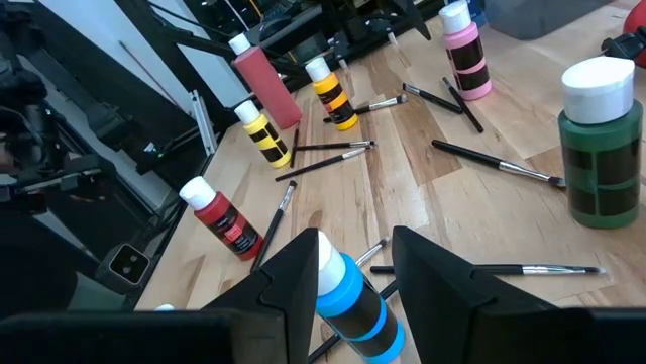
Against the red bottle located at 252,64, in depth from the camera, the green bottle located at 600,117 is closer.
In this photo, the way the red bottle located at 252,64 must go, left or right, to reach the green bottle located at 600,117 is right.
